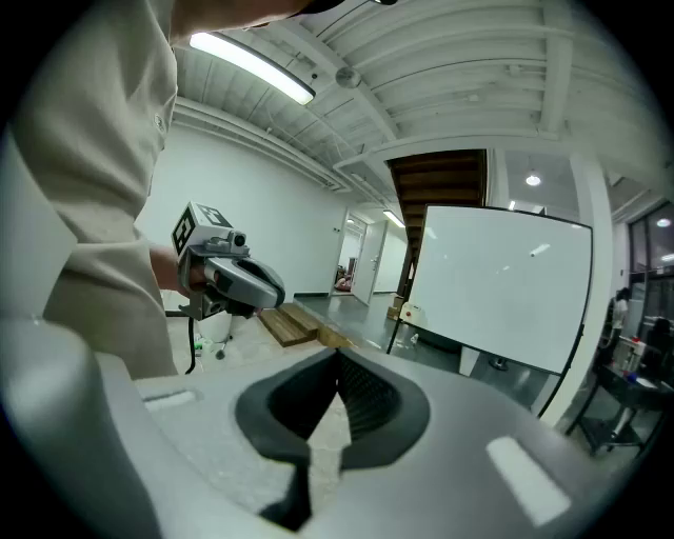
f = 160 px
The eraser at (412, 313) sits 3.1 feet from the camera.
Looking through the camera, the point at (427, 246) is about 3.3 feet away.
The range from the camera to the point at (418, 286) is 3.3 feet.
The distance from the camera to the point at (396, 246) is 17.6 feet.
The distance between the lens and the point at (381, 279) is 16.6 feet.
The distance from the camera to the point at (486, 292) comes out to 2.4 feet.
From the point at (418, 286) to the point at (381, 279) it is 13.6 feet.
